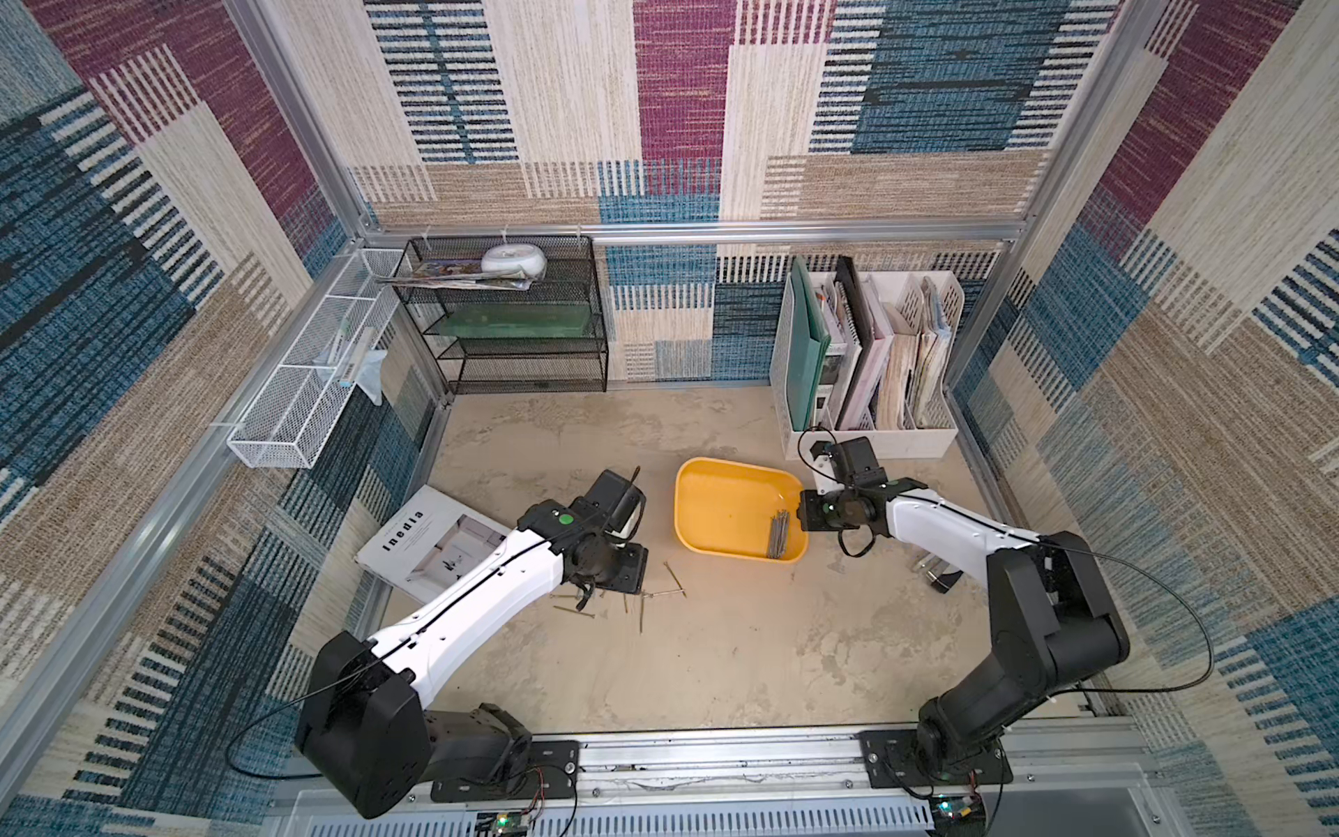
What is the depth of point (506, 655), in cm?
85.4
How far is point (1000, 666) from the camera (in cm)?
50.7
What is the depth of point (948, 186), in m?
0.918
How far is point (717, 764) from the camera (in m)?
0.764
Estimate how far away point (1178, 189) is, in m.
0.686
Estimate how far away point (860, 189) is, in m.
0.921
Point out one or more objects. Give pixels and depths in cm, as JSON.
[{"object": "white round object on shelf", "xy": [529, 261], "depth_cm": 89.7}, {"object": "green folder", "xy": [810, 336], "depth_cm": 86.8}, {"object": "black wire mesh shelf", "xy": [495, 314], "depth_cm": 107.2}]
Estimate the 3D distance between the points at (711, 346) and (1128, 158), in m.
0.742
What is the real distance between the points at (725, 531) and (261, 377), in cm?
73.4
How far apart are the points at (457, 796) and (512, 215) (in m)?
0.912
